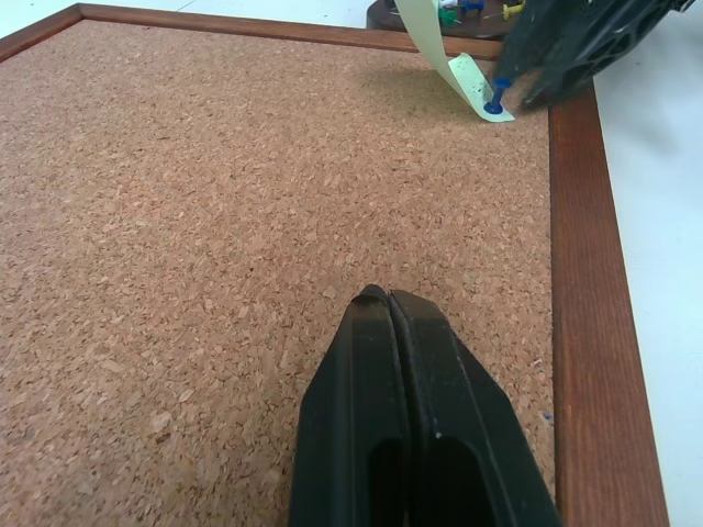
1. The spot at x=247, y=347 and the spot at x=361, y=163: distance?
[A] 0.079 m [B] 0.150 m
[A]
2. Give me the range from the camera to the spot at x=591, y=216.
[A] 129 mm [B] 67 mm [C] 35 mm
[A]
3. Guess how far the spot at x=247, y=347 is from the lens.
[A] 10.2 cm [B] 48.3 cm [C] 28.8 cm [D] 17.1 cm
[A]
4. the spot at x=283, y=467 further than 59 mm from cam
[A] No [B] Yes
[B]
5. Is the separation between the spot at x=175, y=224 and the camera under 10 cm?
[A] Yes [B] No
[B]
